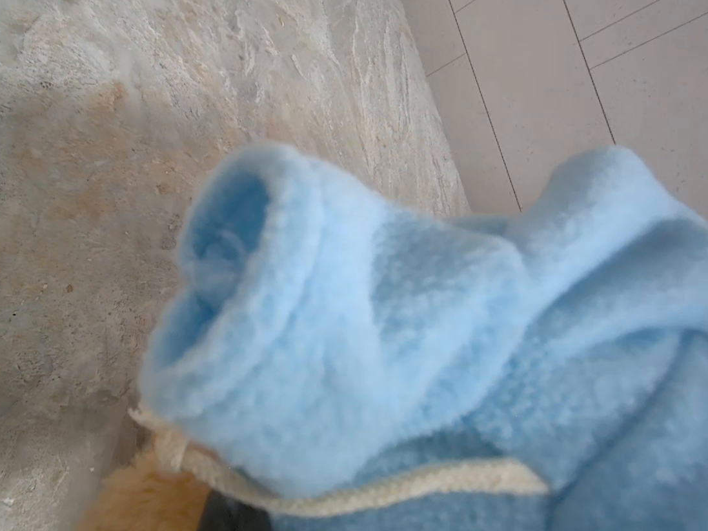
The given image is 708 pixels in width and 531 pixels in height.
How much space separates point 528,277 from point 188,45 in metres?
0.310

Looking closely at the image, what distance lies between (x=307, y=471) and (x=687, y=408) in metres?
0.058

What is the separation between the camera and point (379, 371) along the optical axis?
0.068m

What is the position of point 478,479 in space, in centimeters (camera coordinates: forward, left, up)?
(7.9, -1.9, -3.2)

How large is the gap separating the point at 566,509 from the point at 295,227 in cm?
6.0

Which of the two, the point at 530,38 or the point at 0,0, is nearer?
the point at 0,0

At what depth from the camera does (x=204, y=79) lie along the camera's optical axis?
12.07 inches

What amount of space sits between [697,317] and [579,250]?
0.88 inches

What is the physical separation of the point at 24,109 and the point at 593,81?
2.303 feet

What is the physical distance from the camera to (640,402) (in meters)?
0.084

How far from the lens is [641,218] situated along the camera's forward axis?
0.093 metres

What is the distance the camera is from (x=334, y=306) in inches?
2.50

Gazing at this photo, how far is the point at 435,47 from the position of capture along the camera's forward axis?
757 mm

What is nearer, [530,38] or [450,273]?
[450,273]

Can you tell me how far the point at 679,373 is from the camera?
8.6cm

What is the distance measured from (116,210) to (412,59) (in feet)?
1.812

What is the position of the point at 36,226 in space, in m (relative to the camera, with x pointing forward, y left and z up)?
(0.182, 0.157, 0.018)

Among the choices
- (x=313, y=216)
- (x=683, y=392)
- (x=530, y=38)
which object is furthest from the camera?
(x=530, y=38)

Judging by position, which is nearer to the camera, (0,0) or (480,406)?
(480,406)

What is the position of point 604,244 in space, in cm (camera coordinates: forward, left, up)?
(8.7, -4.0, 0.3)

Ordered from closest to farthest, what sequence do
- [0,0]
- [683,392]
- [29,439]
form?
[683,392] < [29,439] < [0,0]

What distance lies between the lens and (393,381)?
0.070 m

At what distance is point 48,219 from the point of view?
0.618 feet
